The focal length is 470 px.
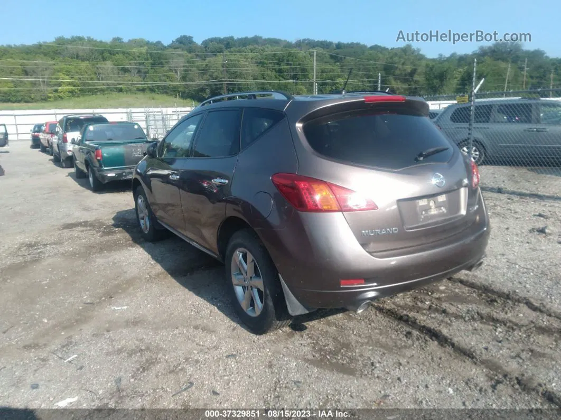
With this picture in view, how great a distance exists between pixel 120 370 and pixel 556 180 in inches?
358

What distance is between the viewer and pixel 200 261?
5676 mm

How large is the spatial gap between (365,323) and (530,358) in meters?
1.22

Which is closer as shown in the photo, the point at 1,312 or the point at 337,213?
the point at 337,213

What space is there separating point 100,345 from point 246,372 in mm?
1332

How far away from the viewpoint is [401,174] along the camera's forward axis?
10.7 ft

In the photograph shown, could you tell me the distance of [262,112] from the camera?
12.8ft

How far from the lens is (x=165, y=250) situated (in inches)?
243

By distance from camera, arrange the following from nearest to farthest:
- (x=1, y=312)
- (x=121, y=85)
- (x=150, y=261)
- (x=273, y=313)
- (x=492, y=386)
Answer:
1. (x=492, y=386)
2. (x=273, y=313)
3. (x=1, y=312)
4. (x=150, y=261)
5. (x=121, y=85)

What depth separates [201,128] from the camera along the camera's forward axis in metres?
4.83

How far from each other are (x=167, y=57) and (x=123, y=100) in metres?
8.90

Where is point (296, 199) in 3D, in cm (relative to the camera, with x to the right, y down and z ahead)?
(11, -7, 319)

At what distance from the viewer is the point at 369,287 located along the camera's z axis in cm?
315

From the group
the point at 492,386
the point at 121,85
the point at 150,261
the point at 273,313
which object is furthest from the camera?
the point at 121,85

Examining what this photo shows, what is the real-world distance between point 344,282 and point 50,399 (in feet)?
6.92

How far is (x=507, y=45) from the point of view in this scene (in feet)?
65.8

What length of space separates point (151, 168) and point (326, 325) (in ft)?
10.4

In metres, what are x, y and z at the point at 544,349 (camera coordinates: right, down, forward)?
(1.89, 1.00, 3.34)

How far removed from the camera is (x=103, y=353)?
368cm

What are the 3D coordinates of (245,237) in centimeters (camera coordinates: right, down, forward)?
(-28, 22, 373)

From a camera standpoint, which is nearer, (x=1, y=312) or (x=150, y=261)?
(x=1, y=312)

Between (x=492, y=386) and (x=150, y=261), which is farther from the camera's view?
(x=150, y=261)

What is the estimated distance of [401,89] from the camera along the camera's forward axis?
89.9 feet
